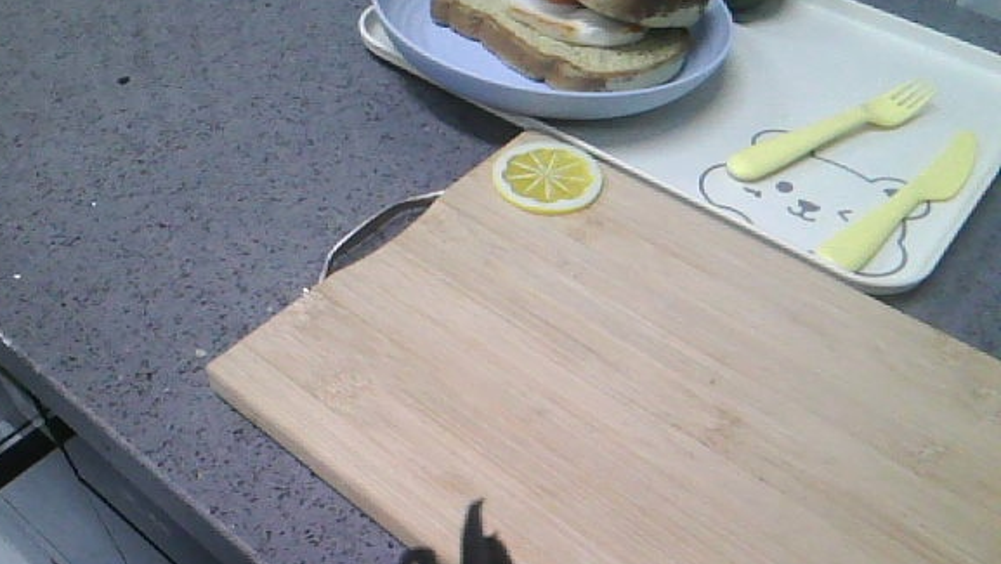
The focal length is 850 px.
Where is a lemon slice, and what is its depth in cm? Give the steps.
Position in the image: (545, 176)
Opposite edges: (493, 177), (602, 177)
Size in the image = 602 - 493 = 109 px
True size ~ 5.8 cm
Distance = focal length * true size / size in the image = 850 * 5.8 / 109 = 45.2 cm
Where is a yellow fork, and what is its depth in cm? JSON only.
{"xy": [828, 129], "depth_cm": 50.0}
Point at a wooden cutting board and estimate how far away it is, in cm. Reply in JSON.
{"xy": [656, 450], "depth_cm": 35.0}
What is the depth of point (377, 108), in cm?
52.2
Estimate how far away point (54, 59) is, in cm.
54.2
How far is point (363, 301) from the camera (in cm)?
39.8
